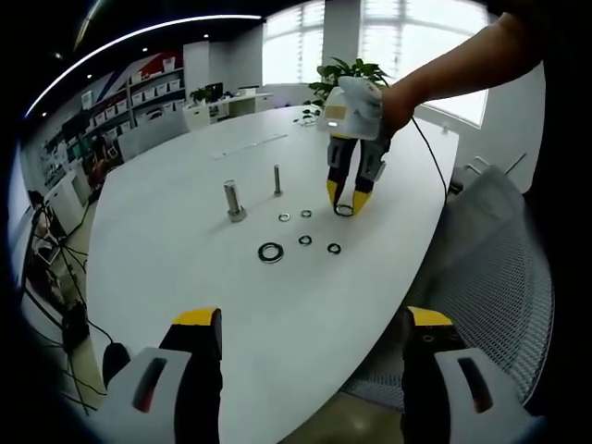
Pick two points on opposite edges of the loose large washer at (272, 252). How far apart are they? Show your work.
True size ≈ 3.6 cm
Edge pixels: (257, 252), (283, 252)
Apparent size = 283 − 257 = 26 px
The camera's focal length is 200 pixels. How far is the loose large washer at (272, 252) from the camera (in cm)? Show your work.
Depth = focal length × true size / apparent size = 200 × 3.6 / 26 = 27.7 cm
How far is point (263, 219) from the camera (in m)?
0.32
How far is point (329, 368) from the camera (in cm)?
15.3
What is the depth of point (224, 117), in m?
3.21
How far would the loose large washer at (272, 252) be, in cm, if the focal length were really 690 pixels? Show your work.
Depth = focal length × true size / apparent size = 690 × 3.6 / 26 = 95.5 cm
